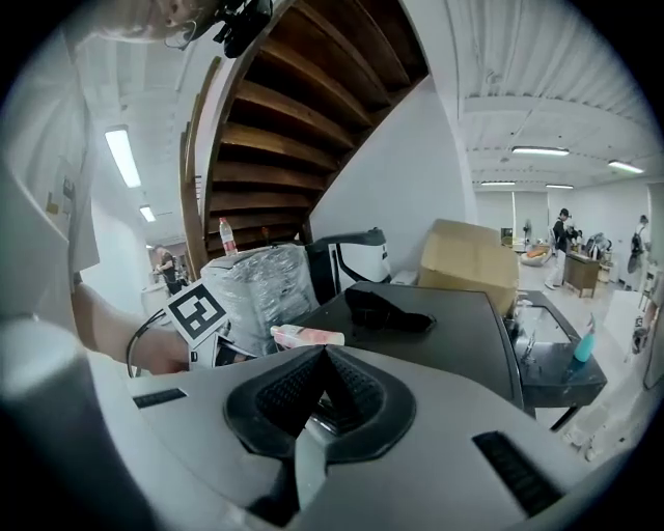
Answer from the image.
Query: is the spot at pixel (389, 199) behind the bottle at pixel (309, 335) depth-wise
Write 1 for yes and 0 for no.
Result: 1
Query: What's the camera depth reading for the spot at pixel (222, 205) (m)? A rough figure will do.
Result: roughly 1.1 m
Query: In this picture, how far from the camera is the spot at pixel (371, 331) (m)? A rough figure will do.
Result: roughly 0.4 m
